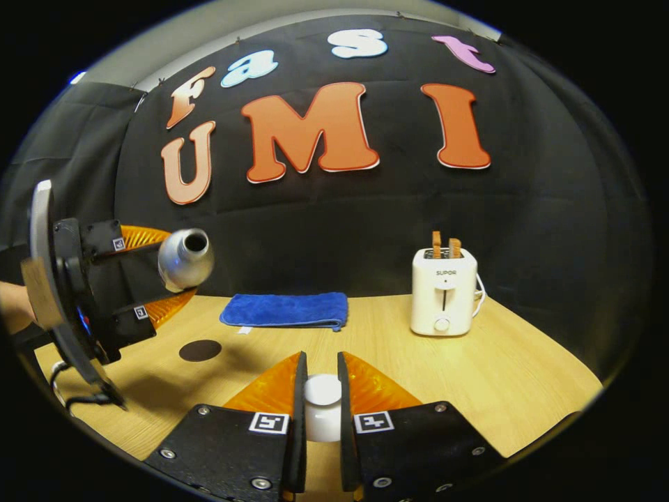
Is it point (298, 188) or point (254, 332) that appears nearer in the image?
point (254, 332)

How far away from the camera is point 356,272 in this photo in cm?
55.3

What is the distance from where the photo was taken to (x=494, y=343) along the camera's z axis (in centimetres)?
26.4

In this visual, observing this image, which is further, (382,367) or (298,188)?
(298,188)

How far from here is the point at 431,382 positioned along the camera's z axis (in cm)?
21.9

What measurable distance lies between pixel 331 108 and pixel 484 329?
24.97 inches

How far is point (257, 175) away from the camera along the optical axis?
0.517 meters

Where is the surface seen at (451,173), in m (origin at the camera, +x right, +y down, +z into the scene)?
(0.277, -0.204, 0.439)

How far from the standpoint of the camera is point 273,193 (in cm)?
52.5

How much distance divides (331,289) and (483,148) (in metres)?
0.577

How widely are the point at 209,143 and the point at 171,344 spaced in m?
0.608

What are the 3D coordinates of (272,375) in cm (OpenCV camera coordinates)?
(-3.5, 8.3, 10.8)

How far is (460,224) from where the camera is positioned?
46.9cm

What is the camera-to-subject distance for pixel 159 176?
1.821 feet

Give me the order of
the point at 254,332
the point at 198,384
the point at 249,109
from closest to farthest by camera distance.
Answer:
1. the point at 198,384
2. the point at 254,332
3. the point at 249,109

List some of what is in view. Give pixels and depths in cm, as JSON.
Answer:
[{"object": "blue cloth", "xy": [285, 310], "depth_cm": 49.1}, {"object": "coaster", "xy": [200, 351], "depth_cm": 31.5}, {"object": "teacup lid", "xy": [323, 398], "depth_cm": 9.2}]

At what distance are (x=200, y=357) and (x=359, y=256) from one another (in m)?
0.428

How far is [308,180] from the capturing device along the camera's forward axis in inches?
19.78
